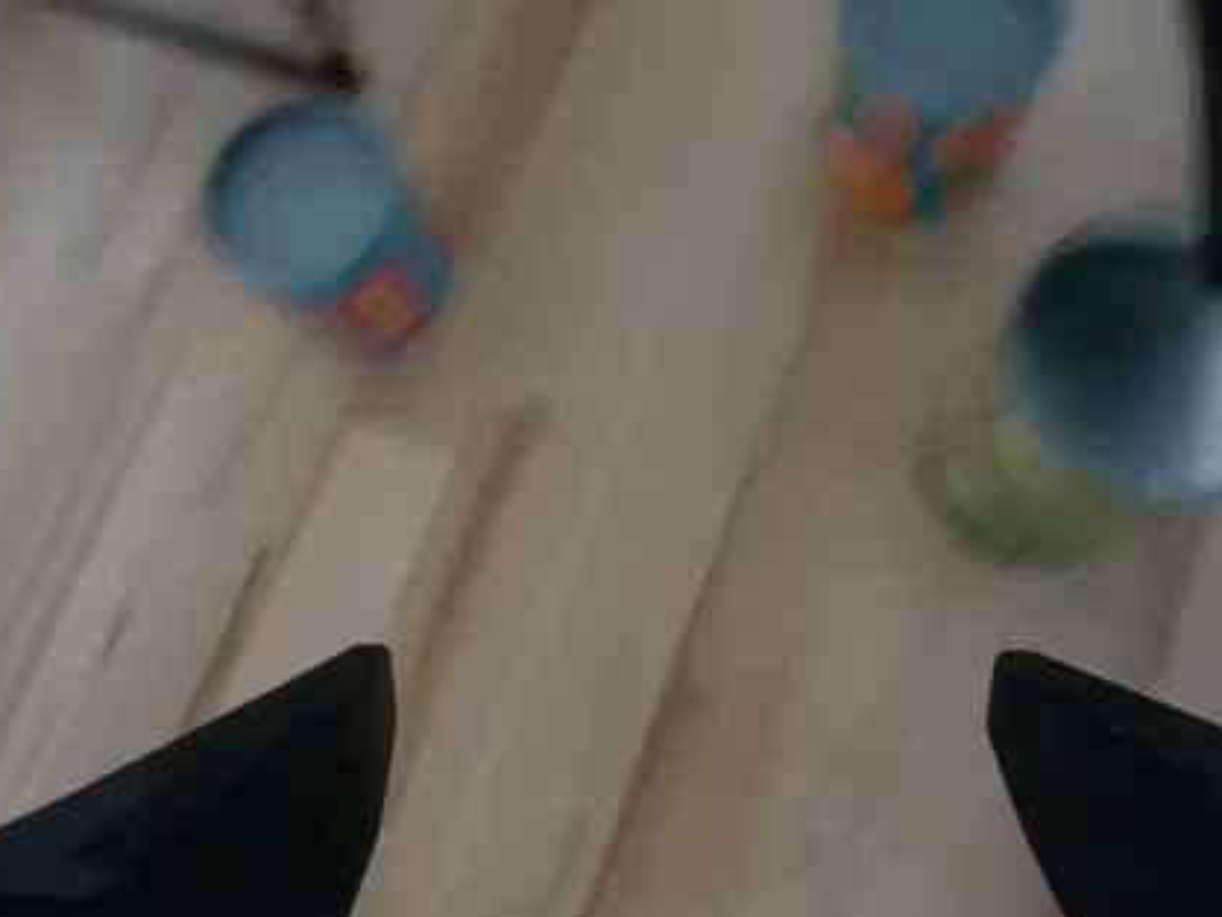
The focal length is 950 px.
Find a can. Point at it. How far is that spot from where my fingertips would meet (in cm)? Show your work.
Where the fingertips would meet: at (712, 702), depth ~ 11.0 cm
Can: at (315, 224), depth ~ 28.9 cm
Ahead = object depth - fingertip depth = 28.9 - 11.0 = 17.9 cm
Right of the fingertips ~ -10.5 cm
Down from the fingertips ~ -11.4 cm
Total distance = sqrt(ahead**2 + right**2 + down**2) = sqrt(17.9**2 + (-10.5)**2 + (-11.4)**2) = 23.7 cm
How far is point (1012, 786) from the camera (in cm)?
10.2
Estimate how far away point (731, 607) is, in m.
0.305
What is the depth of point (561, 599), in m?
0.312
